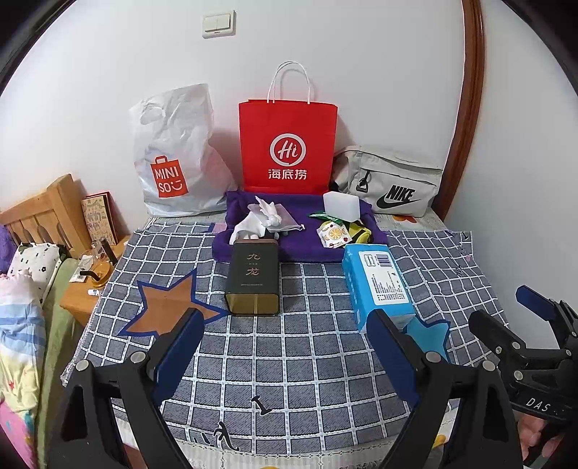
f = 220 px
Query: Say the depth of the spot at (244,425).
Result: Estimated at 21.5 cm.
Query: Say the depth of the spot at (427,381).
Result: Estimated at 5.8 cm.
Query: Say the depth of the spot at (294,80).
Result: Estimated at 46.7 cm.
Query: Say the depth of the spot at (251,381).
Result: Estimated at 26.4 cm.
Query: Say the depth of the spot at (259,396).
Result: Estimated at 24.9 cm.
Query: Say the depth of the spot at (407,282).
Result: Estimated at 40.7 cm.
